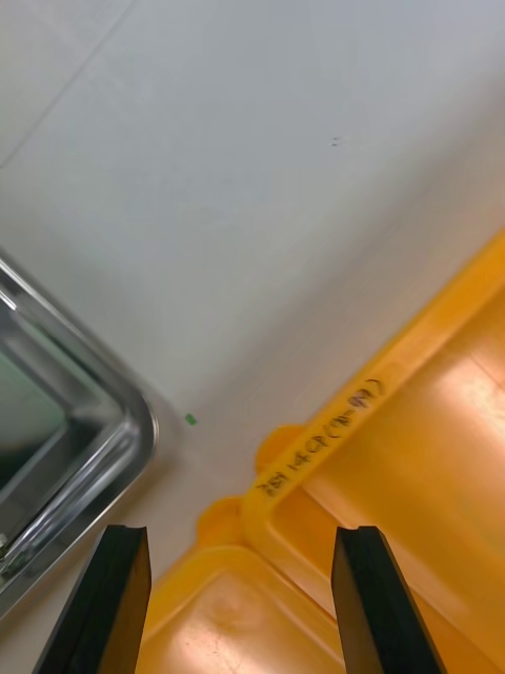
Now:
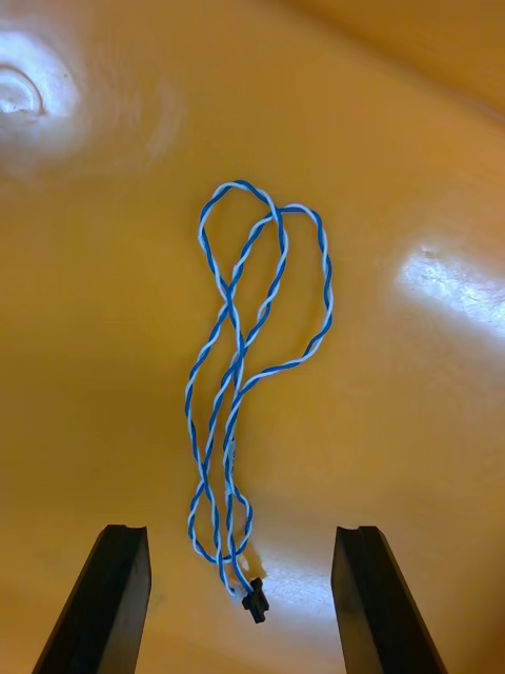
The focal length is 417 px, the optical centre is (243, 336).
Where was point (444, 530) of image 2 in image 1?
out of view
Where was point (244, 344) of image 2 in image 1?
out of view
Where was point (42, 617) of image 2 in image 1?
[435, 535]
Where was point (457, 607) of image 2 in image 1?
out of view
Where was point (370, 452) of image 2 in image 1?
out of view
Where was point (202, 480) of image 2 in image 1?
out of view
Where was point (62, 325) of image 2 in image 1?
out of view
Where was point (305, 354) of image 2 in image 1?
out of view
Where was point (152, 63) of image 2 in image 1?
out of view
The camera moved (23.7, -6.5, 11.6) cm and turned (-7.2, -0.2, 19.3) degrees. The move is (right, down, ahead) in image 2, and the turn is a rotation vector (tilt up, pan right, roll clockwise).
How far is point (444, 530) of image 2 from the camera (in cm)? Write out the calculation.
In image 1: out of view, so can't triangulate
Depth ≈ 15.4 cm
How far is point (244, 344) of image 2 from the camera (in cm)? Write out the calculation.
In image 1: out of view, so can't triangulate
Depth ≈ 13.3 cm
